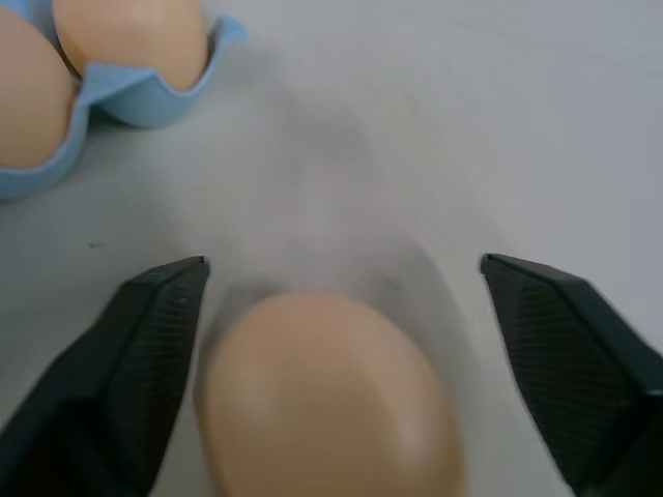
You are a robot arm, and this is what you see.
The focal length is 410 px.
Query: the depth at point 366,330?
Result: 7.7cm.
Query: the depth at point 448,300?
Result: 11.2cm.
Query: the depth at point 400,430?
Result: 6.8cm.
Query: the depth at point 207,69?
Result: 13.0cm.
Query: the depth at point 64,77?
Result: 10.3cm.
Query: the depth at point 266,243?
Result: 11.9cm.
